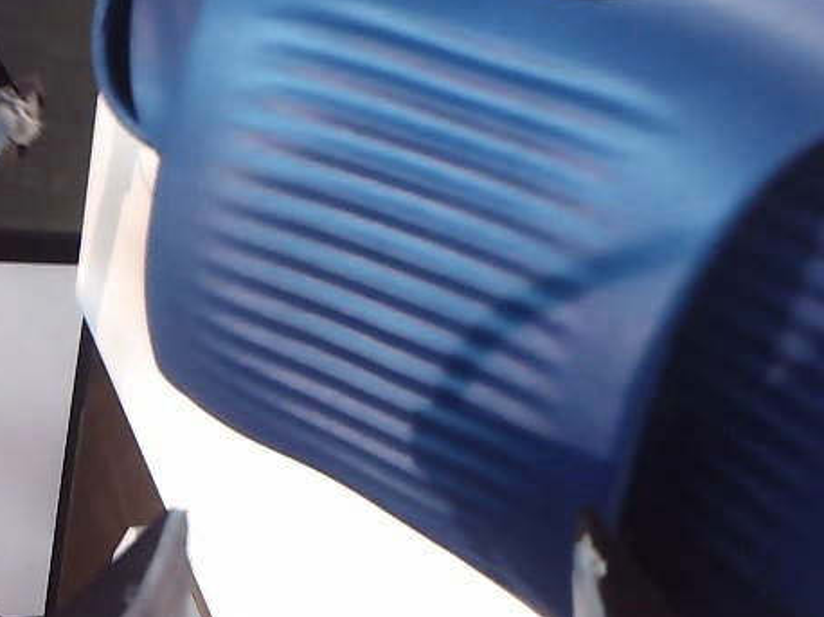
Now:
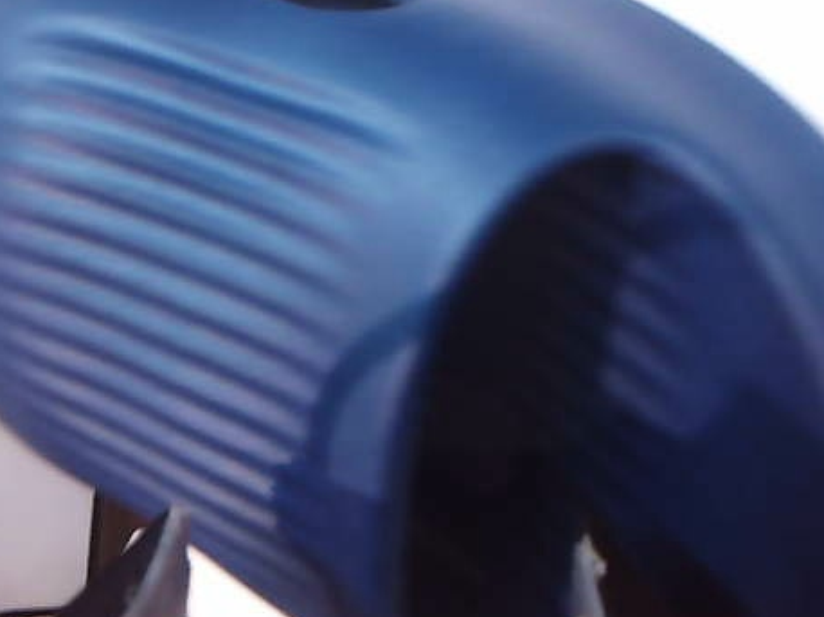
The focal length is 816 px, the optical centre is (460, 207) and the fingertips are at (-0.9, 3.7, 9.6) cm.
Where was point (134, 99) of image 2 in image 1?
[377, 73]
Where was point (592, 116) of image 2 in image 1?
out of view
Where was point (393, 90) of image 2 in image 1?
[639, 72]
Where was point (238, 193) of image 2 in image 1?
[484, 162]
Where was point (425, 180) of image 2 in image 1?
[687, 152]
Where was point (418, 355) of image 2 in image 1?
[669, 316]
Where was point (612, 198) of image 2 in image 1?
[818, 176]
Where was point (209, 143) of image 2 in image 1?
[453, 114]
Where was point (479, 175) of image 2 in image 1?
[742, 151]
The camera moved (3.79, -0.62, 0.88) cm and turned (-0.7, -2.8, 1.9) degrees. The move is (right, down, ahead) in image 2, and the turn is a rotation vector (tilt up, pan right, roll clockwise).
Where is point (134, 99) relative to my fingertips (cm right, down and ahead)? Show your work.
In image 1: (377, 73)
Lens distortion: small
With the camera's turn undone = (377, 73) rotated by (0.7, 2.8, -1.9) degrees = (412, 65)
Disparity in x = 412 - 134 = 278 px
Pixels from centre = 412 - 460 = -48 px
Depth = (focal length * move right - pixels from centre * move ahead) / disparity = (816 * 3.79 - (-48) * 0.88) / 278 = (3092.64 - (-42.24)) / 278 = 3134.88 / 278 = 11.3 cm
Right of the camera = (x - centre x) * depth / focal length = (134 - 460) * 11.3 / 816 = -4.5 cm
Down from the camera = (y - centre y) * depth / focal length = (99 - 207) * 11.3 / 816 = -1.5 cm
From the fingertips = (right, down, depth) - fingertips = (-4.5, -1.5, 11.3) - (-0.9, 3.7, 9.6) = (-3.6, -5.2, 1.7) cm
Between the fingers? no
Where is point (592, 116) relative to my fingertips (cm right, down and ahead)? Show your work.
In image 1: out of view, so can't triangulate
Depth by eye ~ 9.9 cm
Right of the camera = (x - centre x) * depth / focal length = (592 - 460) * 9.9 / 816 = 1.6 cm
Down from the camera = (y - centre y) * depth / focal length = (116 - 207) * 9.9 / 816 = -1.1 cm
From the fingertips = (right, down, depth) - fingertips = (1.6, -1.1, 9.9) - (-0.9, 3.7, 9.6) = (2.5, -4.8, 0.3) cm
Between the fingers? no
